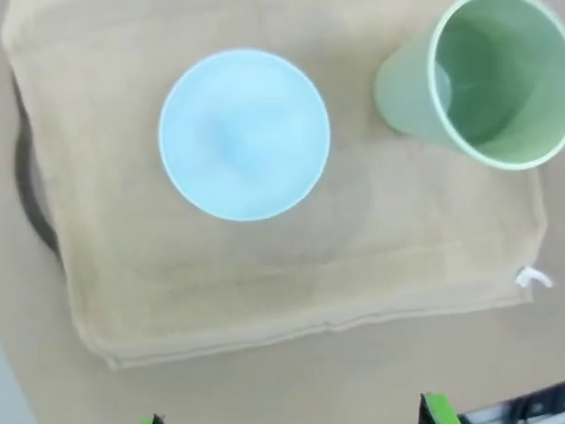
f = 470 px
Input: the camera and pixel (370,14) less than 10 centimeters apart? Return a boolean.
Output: False
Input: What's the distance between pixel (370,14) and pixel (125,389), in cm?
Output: Around 38.6 centimeters
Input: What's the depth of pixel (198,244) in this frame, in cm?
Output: Around 36.0 centimeters
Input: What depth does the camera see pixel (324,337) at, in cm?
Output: Around 40.7 centimeters
